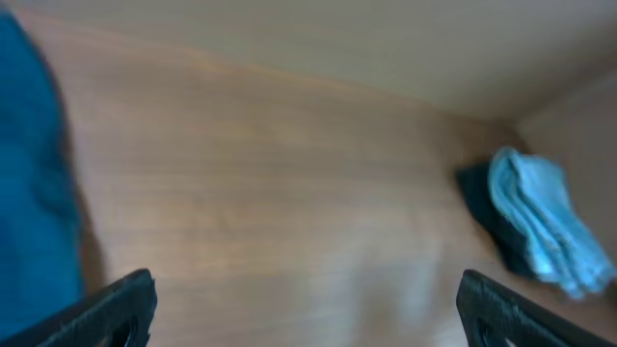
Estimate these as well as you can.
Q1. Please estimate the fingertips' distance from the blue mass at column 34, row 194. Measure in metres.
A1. 0.31 metres.

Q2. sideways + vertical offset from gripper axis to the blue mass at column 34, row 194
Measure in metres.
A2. Left by 0.25 metres / down by 0.07 metres.

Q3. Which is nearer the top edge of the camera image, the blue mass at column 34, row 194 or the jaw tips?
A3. The blue mass at column 34, row 194.

